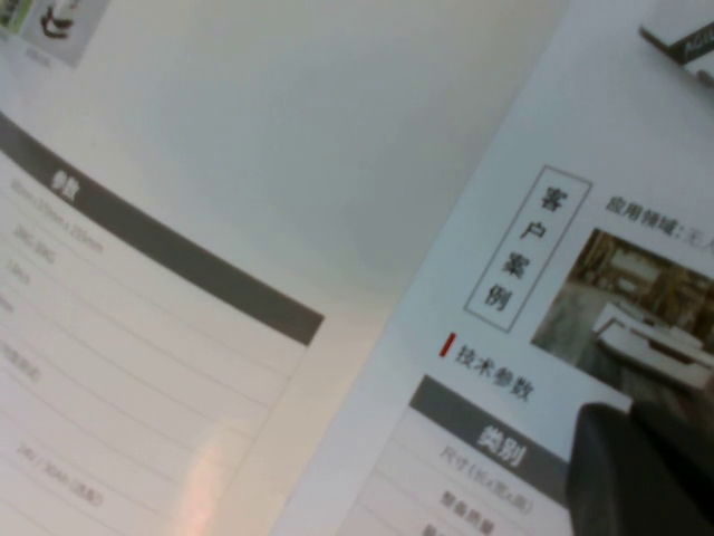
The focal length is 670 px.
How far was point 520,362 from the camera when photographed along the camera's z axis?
145mm

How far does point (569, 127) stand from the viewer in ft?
0.496

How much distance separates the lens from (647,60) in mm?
146

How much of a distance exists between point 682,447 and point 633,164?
6.6 centimetres

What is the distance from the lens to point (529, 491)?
5.45 inches

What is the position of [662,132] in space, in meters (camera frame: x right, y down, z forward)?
(0.064, -0.031, 0.142)

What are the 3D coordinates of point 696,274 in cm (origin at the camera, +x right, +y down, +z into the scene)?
(6.6, -0.2, 13.3)

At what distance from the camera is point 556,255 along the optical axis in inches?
5.77

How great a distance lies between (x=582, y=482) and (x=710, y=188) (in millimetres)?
66

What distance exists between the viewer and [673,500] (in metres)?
0.087

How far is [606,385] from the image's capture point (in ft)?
0.447

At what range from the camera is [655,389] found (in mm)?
132

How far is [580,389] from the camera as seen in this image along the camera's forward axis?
0.454 ft

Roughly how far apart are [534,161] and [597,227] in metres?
0.021

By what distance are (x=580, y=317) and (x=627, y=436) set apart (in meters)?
0.041

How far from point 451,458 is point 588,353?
1.44 inches

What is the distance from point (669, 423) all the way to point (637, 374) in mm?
25

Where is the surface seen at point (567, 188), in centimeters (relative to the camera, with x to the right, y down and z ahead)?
(4.6, -2.1, 14.9)
